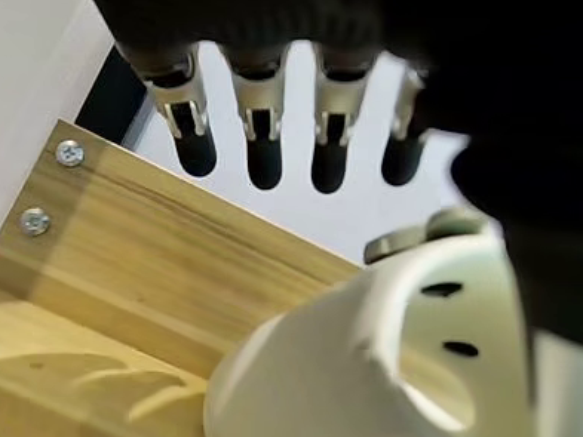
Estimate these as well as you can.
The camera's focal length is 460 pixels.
From this vantage point, how far off is the surface at column 490, row 234? Answer: 9.0 centimetres
Any idea how far the surface at column 490, row 234 is from the surface at column 46, row 365? Answer: 12.3 centimetres
Can you tell how far the surface at column 46, row 365 is from the camera? Answer: 13.4 centimetres
please estimate depth for the surface at column 444, row 385 Answer: 13.3 centimetres
How far is the surface at column 257, row 42 from where the picture was taken? Answer: 7.3 centimetres
How far back is the surface at column 138, row 412 relative to the surface at column 545, row 331, as seen by the camera? Answer: 7.0 centimetres
